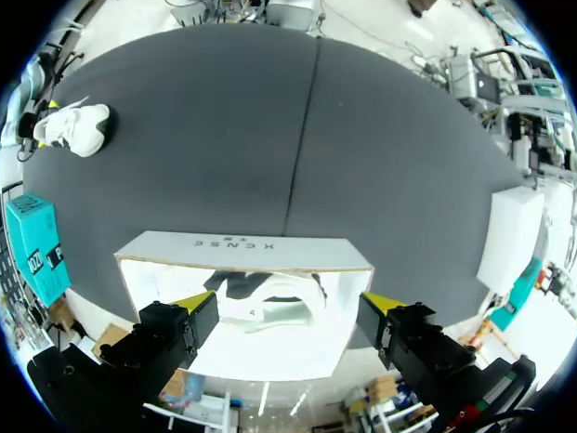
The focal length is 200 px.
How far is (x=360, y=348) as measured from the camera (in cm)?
43.5

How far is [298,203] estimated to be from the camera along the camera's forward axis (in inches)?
12.16

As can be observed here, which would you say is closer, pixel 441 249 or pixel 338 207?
pixel 338 207

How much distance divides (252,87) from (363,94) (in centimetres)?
18.2

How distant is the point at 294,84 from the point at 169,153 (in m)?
0.23

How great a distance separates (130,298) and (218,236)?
19.9 cm

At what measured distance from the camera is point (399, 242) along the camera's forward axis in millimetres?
345

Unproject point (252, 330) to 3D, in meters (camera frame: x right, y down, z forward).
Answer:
(-0.054, 0.168, 0.252)

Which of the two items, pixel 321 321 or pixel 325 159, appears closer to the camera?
pixel 321 321

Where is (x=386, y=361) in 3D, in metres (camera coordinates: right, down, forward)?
(0.046, 0.067, 0.064)

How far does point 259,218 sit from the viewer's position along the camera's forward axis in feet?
1.02

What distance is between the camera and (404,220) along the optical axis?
0.33 metres

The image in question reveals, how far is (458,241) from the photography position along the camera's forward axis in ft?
1.20

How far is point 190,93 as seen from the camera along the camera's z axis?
0.801ft

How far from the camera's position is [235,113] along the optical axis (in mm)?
263

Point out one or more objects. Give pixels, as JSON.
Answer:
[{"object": "loose shoe", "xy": [73, 129]}]

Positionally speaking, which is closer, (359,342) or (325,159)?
(325,159)
